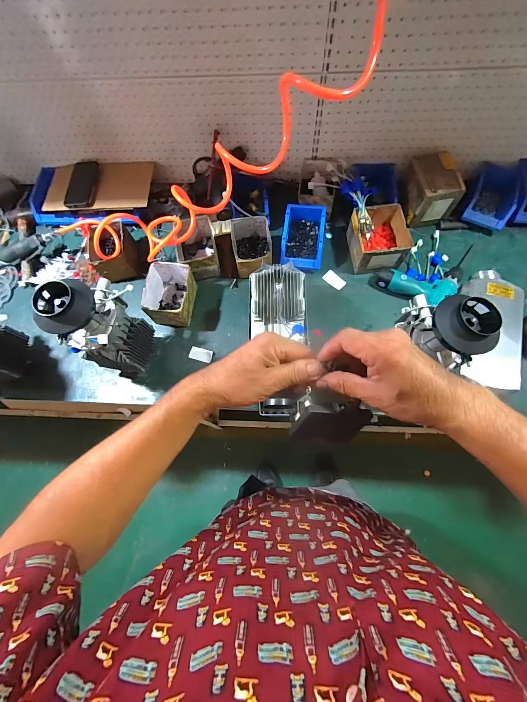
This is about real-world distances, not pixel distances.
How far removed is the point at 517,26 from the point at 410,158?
1.004 ft

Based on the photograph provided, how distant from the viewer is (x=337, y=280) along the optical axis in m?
0.888

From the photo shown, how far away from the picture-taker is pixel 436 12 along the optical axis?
1.993 ft

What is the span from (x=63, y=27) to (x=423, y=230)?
1.038 meters

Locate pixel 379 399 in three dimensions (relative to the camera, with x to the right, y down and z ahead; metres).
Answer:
(0.113, 0.047, 0.294)

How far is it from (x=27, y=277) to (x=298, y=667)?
1.155 metres

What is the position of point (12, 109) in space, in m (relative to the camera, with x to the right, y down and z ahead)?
(-0.725, -0.696, 0.870)

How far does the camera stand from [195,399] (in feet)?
1.027

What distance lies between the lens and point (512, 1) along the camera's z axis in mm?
587

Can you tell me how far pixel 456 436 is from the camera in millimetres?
276

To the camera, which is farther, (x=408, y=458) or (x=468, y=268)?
(x=408, y=458)

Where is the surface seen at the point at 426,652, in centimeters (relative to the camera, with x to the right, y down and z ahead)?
(9.4, 17.3, 17.3)

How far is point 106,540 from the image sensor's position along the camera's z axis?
299mm

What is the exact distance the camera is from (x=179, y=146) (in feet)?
2.973

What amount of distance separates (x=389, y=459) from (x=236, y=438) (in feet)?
2.431

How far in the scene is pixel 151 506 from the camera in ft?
4.288

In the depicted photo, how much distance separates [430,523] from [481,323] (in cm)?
120.3

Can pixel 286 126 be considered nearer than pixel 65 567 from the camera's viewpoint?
No

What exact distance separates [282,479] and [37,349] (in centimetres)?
105.1

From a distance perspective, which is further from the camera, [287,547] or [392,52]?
[392,52]

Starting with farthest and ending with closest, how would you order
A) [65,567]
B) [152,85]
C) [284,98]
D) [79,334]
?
[152,85]
[79,334]
[284,98]
[65,567]

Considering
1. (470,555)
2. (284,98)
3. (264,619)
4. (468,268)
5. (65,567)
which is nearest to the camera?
(264,619)

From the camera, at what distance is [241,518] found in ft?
1.207
